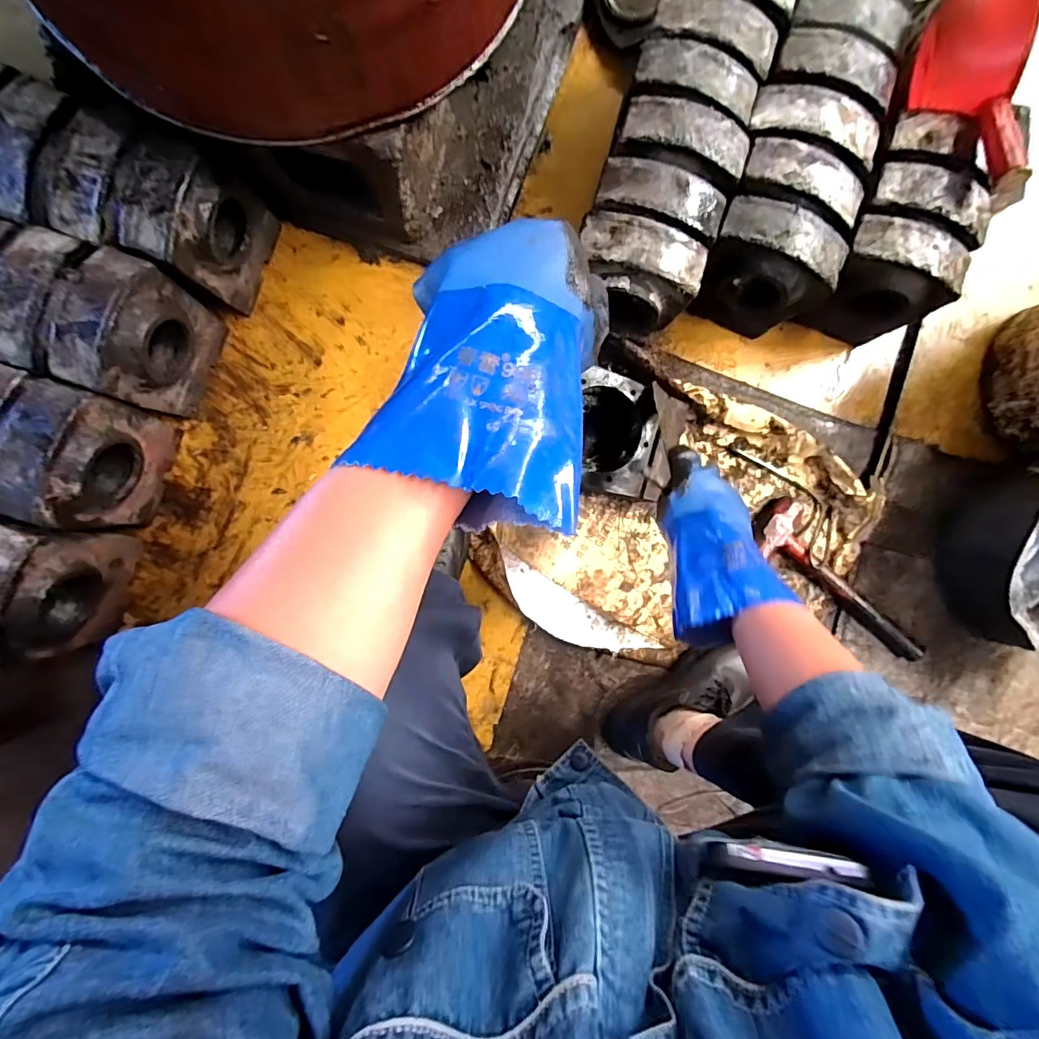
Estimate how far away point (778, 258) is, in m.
0.631
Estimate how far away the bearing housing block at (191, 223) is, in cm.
60.4
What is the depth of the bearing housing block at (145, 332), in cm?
61.6
